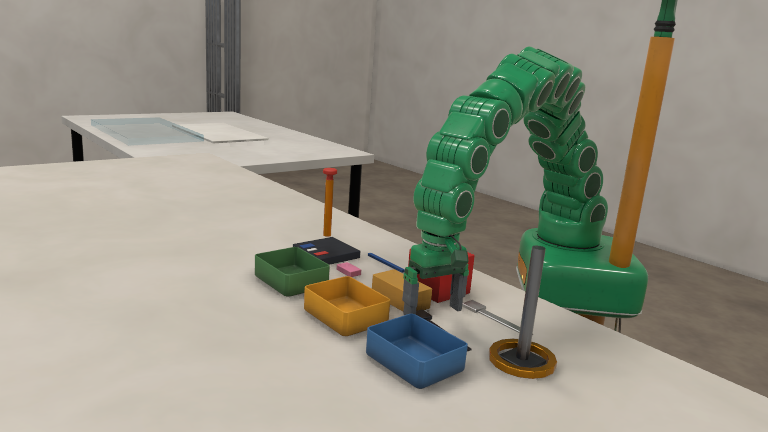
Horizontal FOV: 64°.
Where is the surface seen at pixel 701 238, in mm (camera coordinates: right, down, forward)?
(2224, 158, 4296)

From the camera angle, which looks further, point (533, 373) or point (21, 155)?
point (21, 155)

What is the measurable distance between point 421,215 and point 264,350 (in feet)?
1.174

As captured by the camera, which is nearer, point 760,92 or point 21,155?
point 760,92

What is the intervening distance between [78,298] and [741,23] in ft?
13.832

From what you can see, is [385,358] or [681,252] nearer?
[385,358]

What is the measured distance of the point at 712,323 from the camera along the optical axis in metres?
3.329

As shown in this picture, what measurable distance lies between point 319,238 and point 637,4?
149.63 inches

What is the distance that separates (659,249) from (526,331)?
3920 millimetres

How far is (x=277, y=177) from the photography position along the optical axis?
5836mm

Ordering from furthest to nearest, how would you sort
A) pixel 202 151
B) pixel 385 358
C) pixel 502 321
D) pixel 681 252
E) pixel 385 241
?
pixel 681 252 → pixel 202 151 → pixel 385 241 → pixel 502 321 → pixel 385 358

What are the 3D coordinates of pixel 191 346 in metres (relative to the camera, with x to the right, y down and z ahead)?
(-0.325, 0.220, 1.035)

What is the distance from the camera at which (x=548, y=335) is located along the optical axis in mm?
1169

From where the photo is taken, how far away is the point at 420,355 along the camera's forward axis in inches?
41.53

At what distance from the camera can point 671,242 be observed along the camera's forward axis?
446.4cm

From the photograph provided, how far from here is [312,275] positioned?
50.10 inches

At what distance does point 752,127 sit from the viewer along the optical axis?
12.981 ft

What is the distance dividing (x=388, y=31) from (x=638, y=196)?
544.2 cm

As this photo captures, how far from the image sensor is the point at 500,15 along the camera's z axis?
5378 mm

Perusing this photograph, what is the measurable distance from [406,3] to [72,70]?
3205mm

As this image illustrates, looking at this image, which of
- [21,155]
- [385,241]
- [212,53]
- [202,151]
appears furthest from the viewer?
[212,53]

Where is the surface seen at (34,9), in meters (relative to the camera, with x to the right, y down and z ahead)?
(-2.643, -1.561, 4.636)

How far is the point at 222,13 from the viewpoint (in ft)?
18.260
